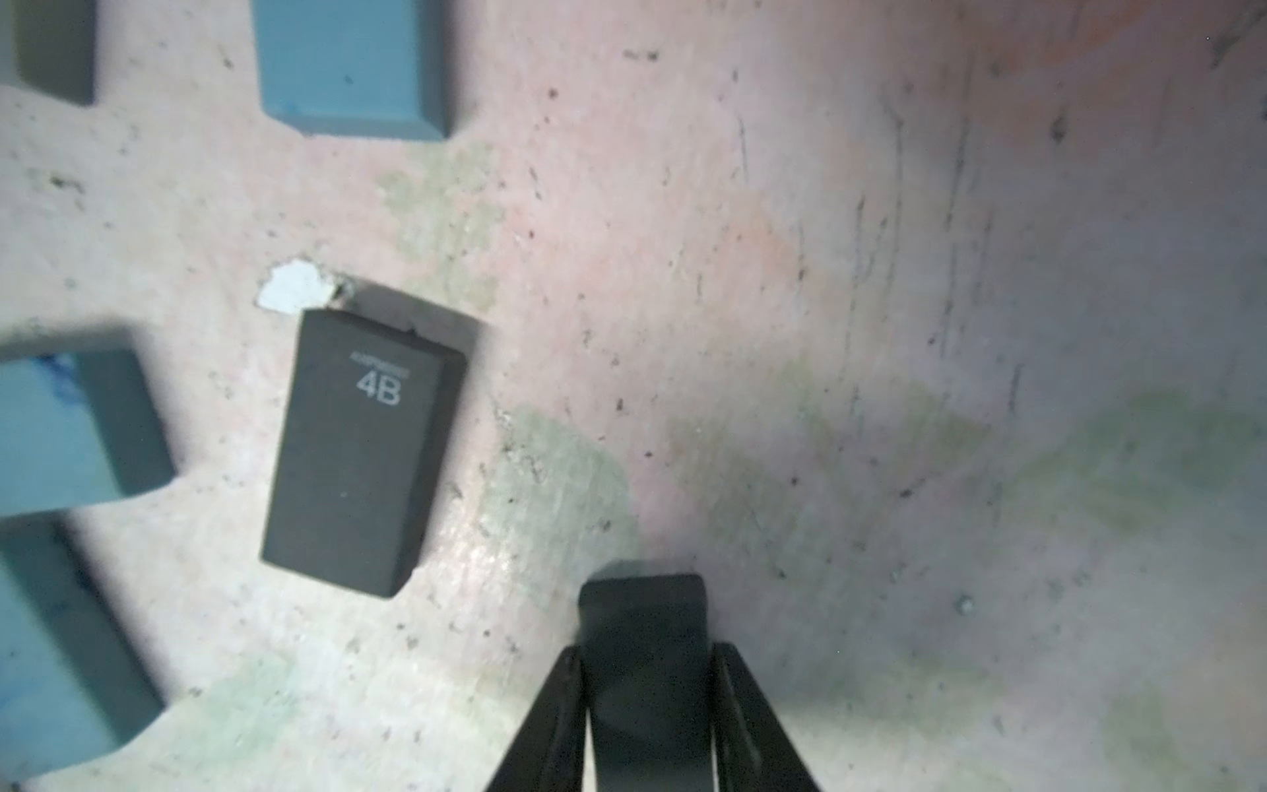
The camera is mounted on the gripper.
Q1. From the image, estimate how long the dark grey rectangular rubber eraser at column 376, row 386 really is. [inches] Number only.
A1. 1.8

